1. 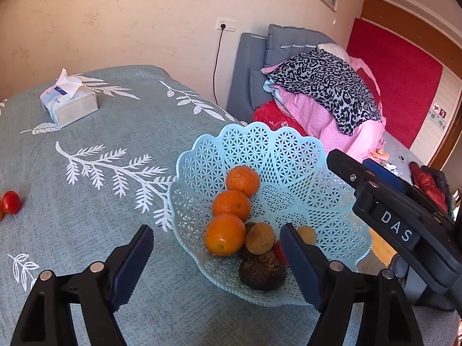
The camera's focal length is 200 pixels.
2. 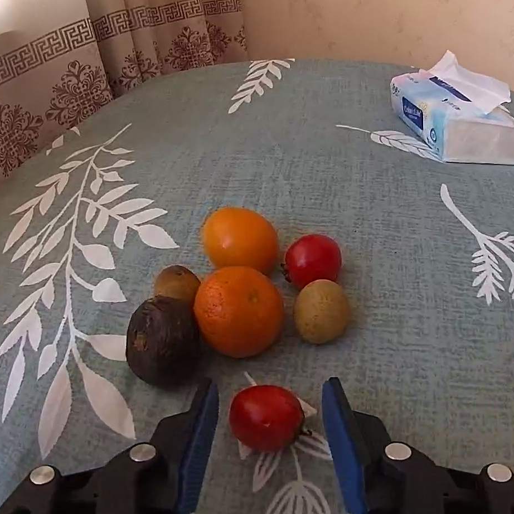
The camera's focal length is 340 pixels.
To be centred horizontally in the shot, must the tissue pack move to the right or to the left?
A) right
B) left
B
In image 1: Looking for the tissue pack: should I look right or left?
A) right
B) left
B
